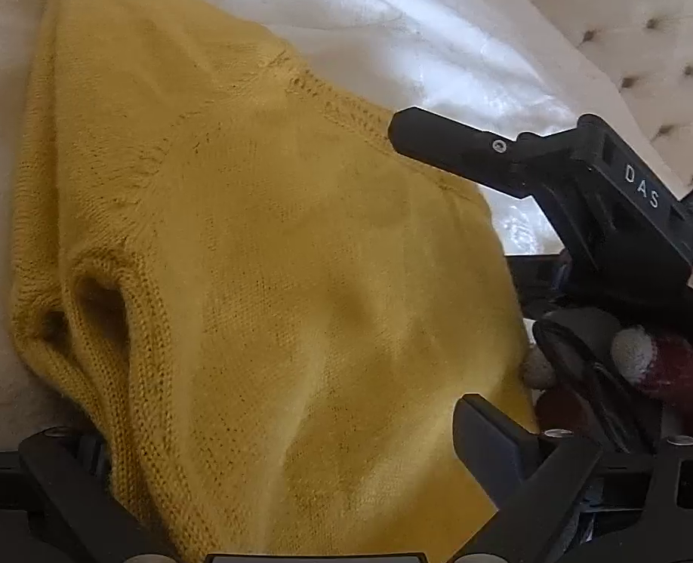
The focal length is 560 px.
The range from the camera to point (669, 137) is 1236 millimetres.
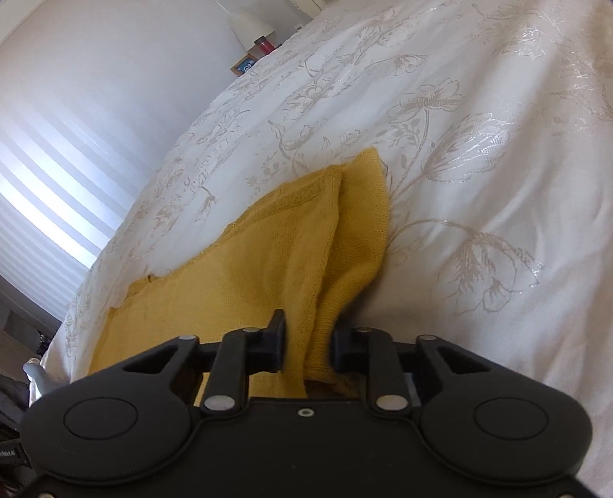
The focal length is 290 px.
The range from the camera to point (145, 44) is 1116 millimetres.
